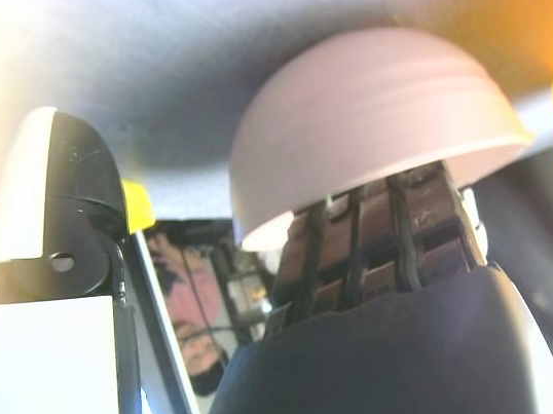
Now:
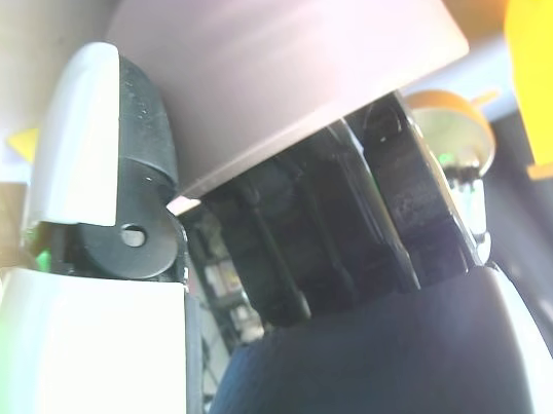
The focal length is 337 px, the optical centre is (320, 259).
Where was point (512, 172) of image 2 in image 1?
[542, 202]
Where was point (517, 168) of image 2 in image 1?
[548, 200]
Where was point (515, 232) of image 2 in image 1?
[544, 263]
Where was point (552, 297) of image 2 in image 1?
out of view
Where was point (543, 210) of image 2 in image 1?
out of view
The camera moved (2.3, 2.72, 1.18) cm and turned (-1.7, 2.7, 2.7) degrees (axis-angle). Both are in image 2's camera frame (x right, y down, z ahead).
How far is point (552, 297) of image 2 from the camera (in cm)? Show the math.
Same point in image 1: out of view, so can't triangulate
Depth by eye ≈ 81.9 cm
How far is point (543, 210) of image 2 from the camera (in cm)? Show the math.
Same point in image 1: out of view, so can't triangulate
Depth by eye ≈ 78.5 cm
